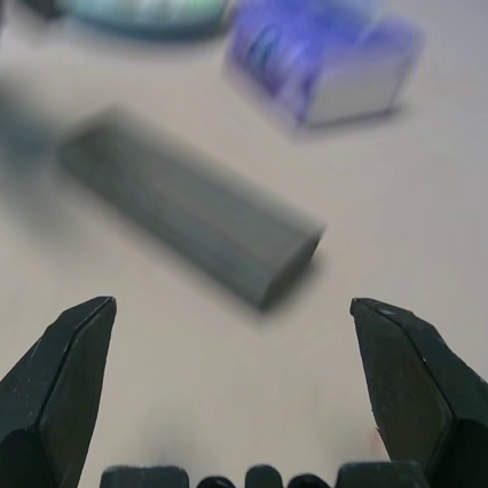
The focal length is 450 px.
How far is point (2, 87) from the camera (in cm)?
32.9
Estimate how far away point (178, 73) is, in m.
0.377
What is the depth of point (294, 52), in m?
0.326
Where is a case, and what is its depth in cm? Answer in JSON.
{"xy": [190, 206], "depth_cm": 22.9}
